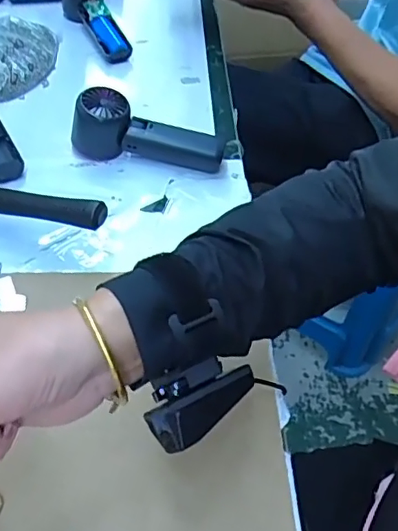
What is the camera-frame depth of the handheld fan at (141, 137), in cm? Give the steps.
Edges: (72, 121), (223, 143)
Physical size across the line of sight ~ 15.6 cm
Apparent size = sqrt((223 - 72)**2 + (143 - 121)**2) = 153 px
Focal length ~ 540 px
Depth = focal length * physical size / apparent size = 540 * 15.6 / 153 = 55.1 cm
